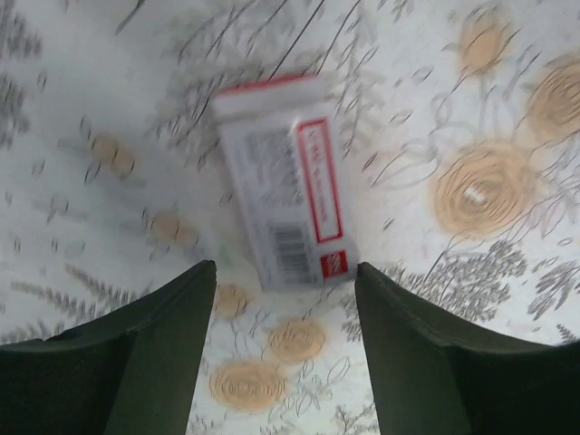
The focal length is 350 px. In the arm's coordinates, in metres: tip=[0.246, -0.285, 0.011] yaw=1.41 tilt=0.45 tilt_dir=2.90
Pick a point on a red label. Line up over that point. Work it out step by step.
Red label: pixel (333, 263)
Spot straight below the gripper: (283, 266)
Offset right in the image ~ 0.019 m
Offset up in the image ~ 0.010 m
Image right, in the arm's axes = (cos(yaw), sin(yaw)) = (cos(1.41), sin(1.41)) = (0.160, 0.987)
Image up, in the arm's axes = (-sin(yaw), cos(yaw)) = (-0.987, 0.160)
Move = offset right * image right + offset up * image up = 0.019 * (0.160, 0.987) + 0.010 * (-0.987, 0.160) = (-0.007, 0.020) m
Goal = tip + move = (0.246, -0.285) + (-0.007, 0.020) = (0.239, -0.265) m
Distance to move = sqrt((-0.007)**2 + 0.020**2) = 0.021 m
Lined up before the move (within 0.02 m)? 0.021 >= 0.02, so no
